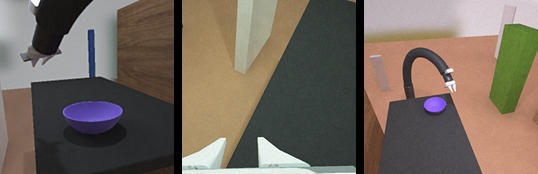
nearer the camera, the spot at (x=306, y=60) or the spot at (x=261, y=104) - The spot at (x=261, y=104)
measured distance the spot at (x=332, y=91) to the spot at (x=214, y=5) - 205.0 cm
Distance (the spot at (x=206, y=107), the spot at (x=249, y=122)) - 95.9 cm
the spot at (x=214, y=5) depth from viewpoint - 210.4 cm
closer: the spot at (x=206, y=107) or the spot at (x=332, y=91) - The spot at (x=332, y=91)
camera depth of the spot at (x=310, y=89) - 43.7 cm
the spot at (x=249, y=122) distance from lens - 35.2 cm
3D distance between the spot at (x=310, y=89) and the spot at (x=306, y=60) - 10.0 cm
